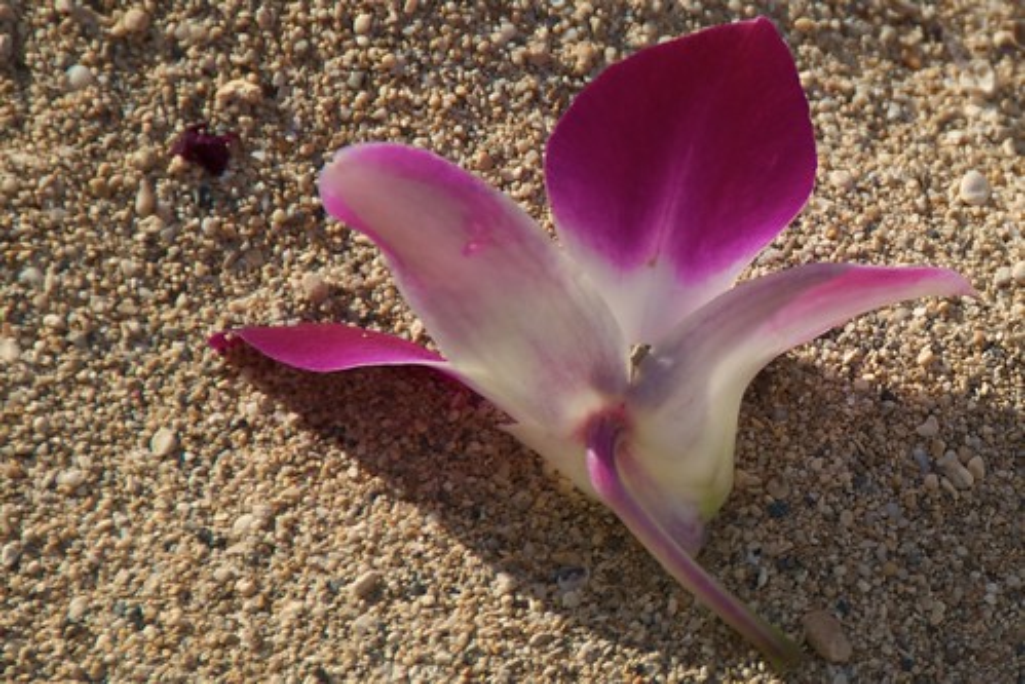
Question: Looking at the picture, what's the actual width of the orchid flower at column 619, row 284?
Answer: 0.057 meters

Question: Is the magenta petal at column 682, row 167 more than 0.05 meters in width? Yes or no?
Answer: no

Question: Guess how far the orchid flower at column 619, row 284 is from the lens.
Answer: 0.175 meters

Question: Camera-to-magenta petal at column 682, row 167 range?
Answer: 0.174 meters

